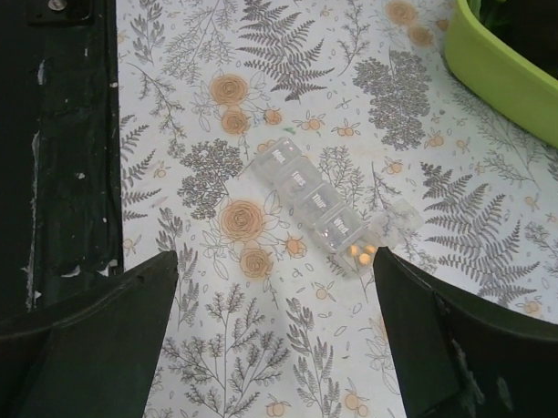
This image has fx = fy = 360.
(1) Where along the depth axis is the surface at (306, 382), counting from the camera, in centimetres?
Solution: The depth is 28.9 cm.
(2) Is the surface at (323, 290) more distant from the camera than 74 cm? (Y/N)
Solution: N
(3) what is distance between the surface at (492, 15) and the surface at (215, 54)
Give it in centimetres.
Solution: About 29.5 cm apart.
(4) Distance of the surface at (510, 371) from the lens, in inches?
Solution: About 2.4 in.
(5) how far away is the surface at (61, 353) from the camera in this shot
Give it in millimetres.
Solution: The camera is 70 mm from the surface at (61, 353).
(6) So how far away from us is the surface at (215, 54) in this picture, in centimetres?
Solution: Roughly 39.5 cm from the viewpoint.
